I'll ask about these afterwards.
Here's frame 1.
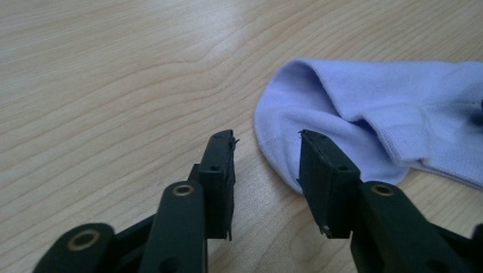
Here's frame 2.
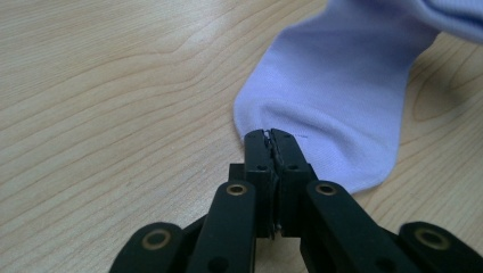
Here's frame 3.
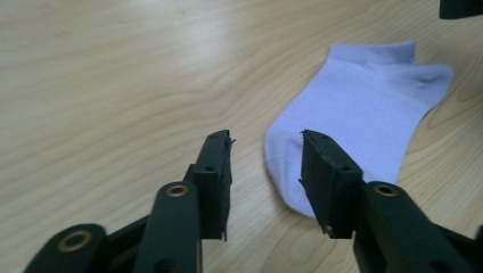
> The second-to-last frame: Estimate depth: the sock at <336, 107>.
about 116 millimeters
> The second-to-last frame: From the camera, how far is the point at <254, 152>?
about 85 millimeters
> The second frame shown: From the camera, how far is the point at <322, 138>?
about 103 millimeters
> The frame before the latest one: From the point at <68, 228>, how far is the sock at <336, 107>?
about 124 millimeters
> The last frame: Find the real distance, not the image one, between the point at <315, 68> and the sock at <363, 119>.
about 59 millimeters
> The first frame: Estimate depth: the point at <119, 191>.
about 113 millimeters
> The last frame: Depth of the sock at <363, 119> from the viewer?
about 176 millimeters
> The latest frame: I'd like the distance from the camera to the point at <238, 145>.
about 157 millimeters
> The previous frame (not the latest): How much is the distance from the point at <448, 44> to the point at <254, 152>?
about 171 millimeters
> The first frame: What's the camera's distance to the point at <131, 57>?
about 156 millimeters
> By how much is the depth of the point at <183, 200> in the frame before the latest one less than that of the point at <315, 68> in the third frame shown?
102 millimeters
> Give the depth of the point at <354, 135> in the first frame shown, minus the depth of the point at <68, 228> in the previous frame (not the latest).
28 millimeters
